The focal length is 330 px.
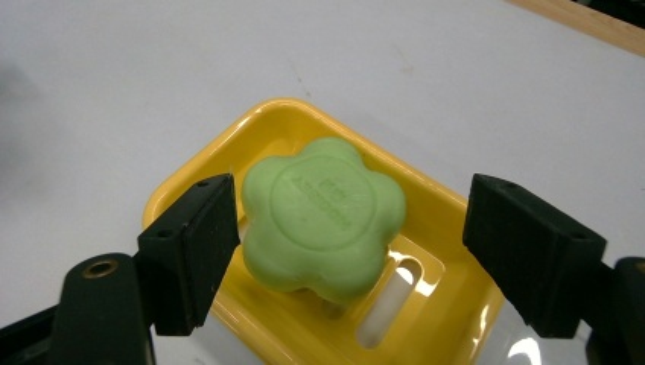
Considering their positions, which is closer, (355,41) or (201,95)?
(201,95)

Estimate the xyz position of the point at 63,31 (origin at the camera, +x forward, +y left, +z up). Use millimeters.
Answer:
(229, 181, 106)

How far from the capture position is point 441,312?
132mm

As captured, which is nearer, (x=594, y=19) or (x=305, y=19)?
(x=305, y=19)

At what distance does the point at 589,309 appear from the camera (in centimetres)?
6.5

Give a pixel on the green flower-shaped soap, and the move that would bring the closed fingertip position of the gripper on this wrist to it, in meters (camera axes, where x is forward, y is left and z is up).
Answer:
[323,218], offset (0.003, 0.008, -0.006)

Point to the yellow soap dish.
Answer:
[212, 172]

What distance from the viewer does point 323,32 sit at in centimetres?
23.9

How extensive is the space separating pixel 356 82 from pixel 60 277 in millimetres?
188

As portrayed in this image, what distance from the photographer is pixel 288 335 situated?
114 millimetres

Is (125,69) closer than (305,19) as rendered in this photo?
Yes

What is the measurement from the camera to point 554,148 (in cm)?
19.3

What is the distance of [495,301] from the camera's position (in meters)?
0.115

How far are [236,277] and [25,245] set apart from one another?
10.6 cm

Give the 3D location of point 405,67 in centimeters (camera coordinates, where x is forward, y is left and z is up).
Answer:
(22.3, -5.6, 7.8)

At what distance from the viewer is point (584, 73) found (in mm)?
227

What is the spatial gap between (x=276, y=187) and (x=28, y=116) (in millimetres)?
174

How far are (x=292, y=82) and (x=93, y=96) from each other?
0.400ft

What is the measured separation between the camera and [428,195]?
137 millimetres
